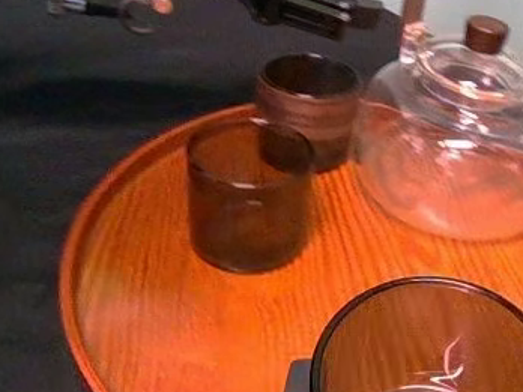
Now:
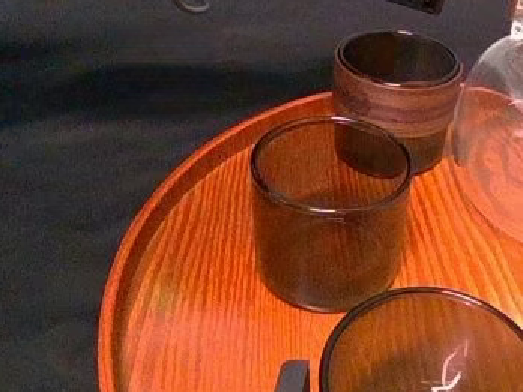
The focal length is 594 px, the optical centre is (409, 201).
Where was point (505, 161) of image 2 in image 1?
[399, 161]
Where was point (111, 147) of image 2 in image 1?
[60, 146]
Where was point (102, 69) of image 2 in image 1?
[48, 80]
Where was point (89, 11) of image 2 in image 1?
[32, 28]
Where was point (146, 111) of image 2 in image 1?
[90, 117]
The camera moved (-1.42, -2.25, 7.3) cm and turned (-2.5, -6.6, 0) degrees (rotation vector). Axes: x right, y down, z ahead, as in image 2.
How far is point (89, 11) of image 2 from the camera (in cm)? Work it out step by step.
Same point in image 1: (32, 28)
Lens distortion: too large to triangulate
Estimated depth: about 47.0 cm
